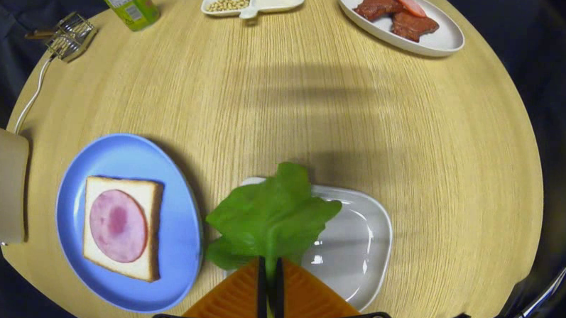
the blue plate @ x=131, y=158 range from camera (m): 0.212
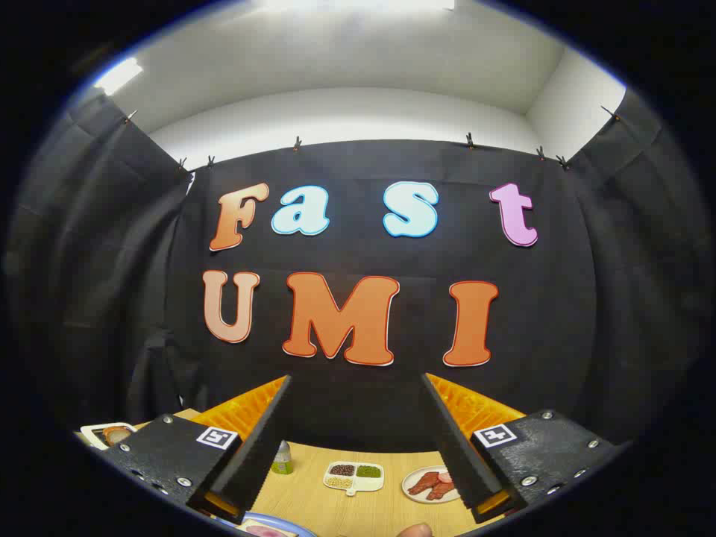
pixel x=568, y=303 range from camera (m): 0.609
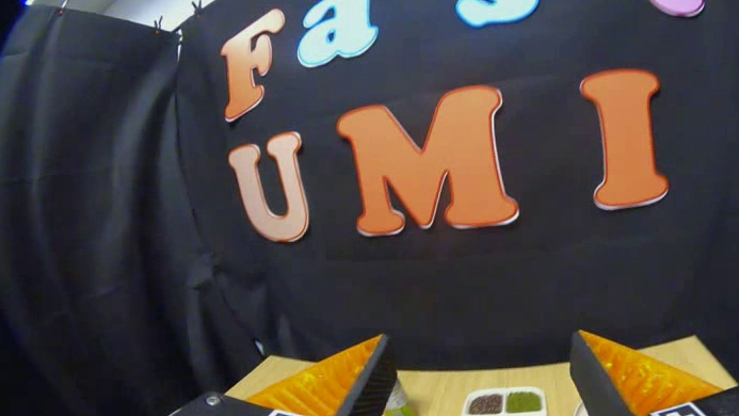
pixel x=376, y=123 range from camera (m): 0.721
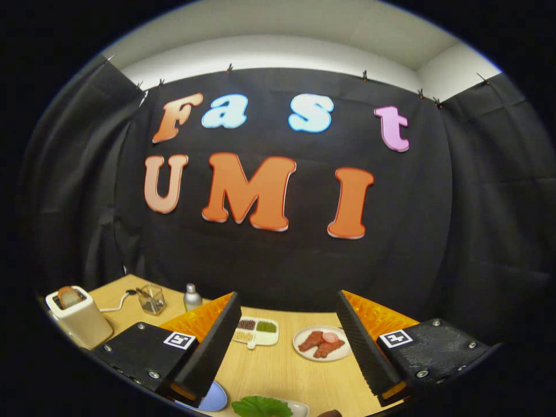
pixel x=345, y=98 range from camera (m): 0.676
